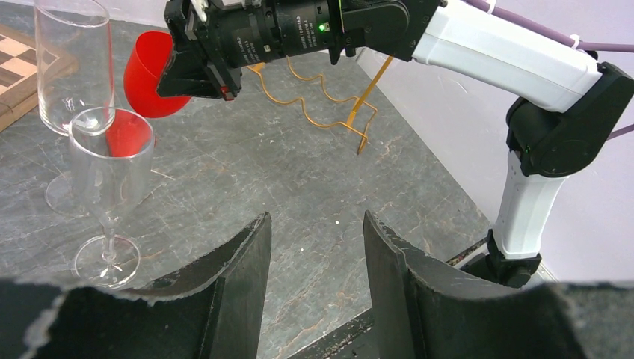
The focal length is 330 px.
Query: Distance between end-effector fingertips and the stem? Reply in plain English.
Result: About 33.9 cm straight-line.
